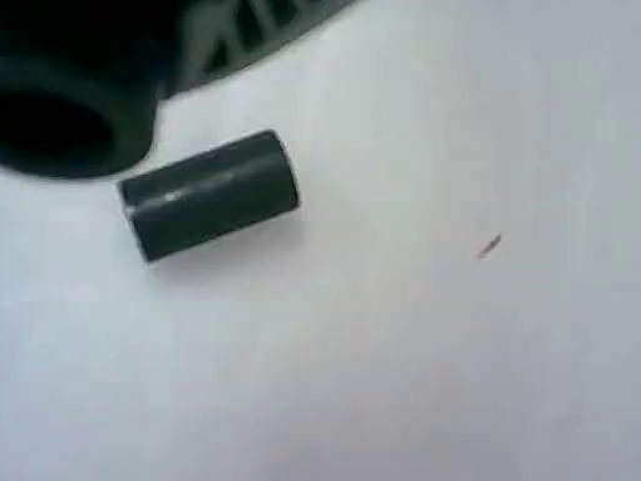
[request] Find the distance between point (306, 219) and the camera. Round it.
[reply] 29 centimetres
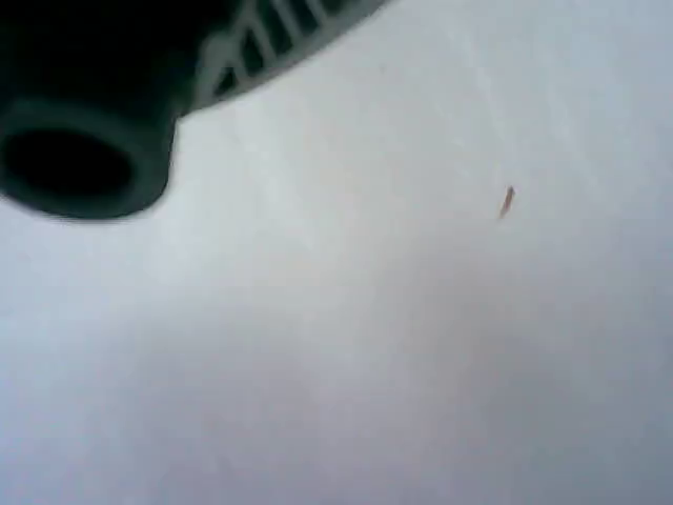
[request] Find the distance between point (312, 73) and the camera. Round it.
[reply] 17 centimetres
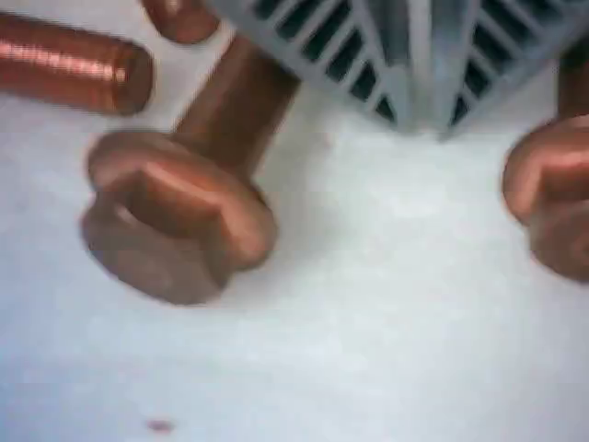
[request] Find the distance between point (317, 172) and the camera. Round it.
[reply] 11 centimetres
